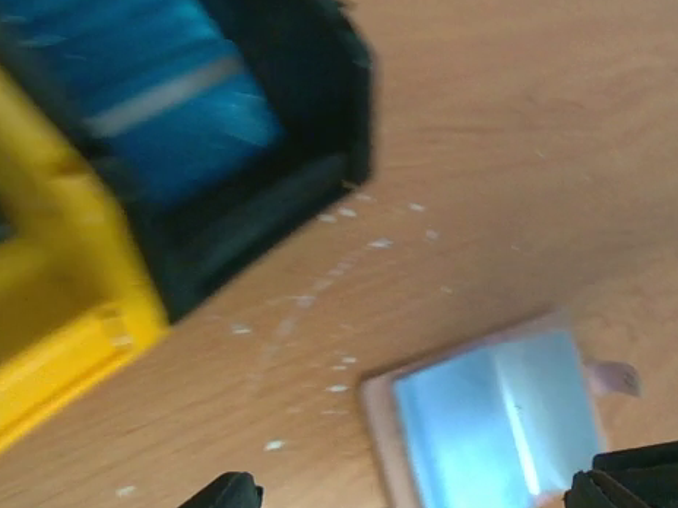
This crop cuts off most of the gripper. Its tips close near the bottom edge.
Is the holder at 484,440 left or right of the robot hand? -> Right.
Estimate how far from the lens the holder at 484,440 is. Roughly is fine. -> 31 cm.
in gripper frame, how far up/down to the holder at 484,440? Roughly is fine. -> Down 13 cm.
